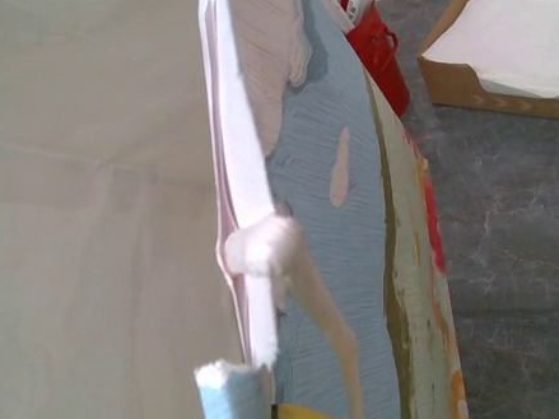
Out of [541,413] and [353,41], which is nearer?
[541,413]

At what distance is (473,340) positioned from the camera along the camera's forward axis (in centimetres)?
34.5

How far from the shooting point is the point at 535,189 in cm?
39.5

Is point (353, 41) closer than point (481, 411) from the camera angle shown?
No

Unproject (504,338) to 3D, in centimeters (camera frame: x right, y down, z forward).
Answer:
(15.4, 8.8, 33.5)

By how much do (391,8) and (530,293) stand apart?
0.45m

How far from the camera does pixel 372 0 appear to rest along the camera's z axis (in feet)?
1.46

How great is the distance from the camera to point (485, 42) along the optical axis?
0.46 meters

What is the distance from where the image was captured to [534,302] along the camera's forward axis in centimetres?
34.0

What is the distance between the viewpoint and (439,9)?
1.987 ft

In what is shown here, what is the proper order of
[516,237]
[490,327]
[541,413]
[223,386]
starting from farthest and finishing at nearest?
1. [516,237]
2. [490,327]
3. [541,413]
4. [223,386]

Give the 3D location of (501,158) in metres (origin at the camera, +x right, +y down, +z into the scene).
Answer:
(0.189, -0.043, 0.430)

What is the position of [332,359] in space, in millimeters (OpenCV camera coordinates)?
(12, 34, 111)

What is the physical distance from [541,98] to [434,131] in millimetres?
99

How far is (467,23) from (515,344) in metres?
0.31

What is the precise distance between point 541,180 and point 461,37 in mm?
162

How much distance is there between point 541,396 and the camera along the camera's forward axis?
0.992 feet

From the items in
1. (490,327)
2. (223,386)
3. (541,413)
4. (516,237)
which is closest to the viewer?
(223,386)

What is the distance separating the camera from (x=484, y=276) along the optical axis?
0.37 m

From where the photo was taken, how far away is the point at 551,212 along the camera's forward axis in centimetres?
37.6

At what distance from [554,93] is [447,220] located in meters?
0.13

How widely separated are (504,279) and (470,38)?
23.5cm
